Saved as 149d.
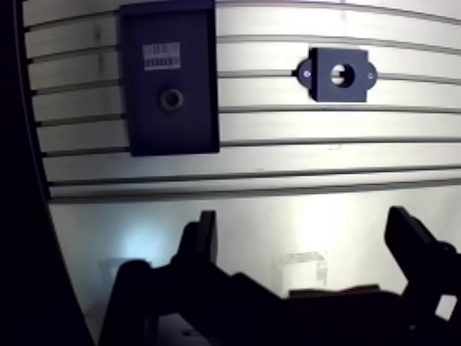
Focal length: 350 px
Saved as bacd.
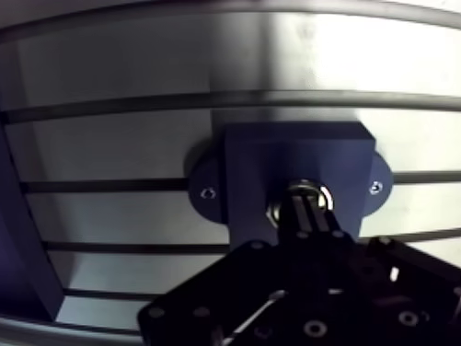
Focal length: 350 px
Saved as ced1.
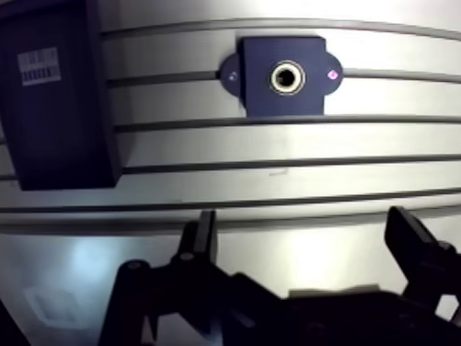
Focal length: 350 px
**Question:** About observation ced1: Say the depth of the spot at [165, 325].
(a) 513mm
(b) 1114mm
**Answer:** (a) 513mm

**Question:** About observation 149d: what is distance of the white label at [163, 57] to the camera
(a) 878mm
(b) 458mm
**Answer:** (b) 458mm

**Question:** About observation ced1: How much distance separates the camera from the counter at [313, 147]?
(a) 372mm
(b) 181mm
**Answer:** (a) 372mm

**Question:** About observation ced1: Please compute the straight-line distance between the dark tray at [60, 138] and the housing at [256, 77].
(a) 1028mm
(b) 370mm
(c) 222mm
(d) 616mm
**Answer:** (c) 222mm

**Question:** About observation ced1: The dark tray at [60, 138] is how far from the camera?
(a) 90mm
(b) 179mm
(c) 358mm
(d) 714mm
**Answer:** (c) 358mm

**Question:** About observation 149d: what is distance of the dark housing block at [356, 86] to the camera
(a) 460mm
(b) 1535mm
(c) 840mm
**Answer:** (a) 460mm

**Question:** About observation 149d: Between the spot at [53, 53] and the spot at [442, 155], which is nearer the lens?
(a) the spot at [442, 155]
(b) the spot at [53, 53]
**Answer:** (b) the spot at [53, 53]

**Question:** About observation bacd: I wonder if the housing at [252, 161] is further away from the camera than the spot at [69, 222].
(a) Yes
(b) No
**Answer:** (b) No

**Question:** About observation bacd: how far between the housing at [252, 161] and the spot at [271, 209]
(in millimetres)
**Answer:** 28mm

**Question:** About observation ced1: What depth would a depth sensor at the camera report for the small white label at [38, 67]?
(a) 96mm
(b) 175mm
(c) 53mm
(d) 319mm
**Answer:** (d) 319mm

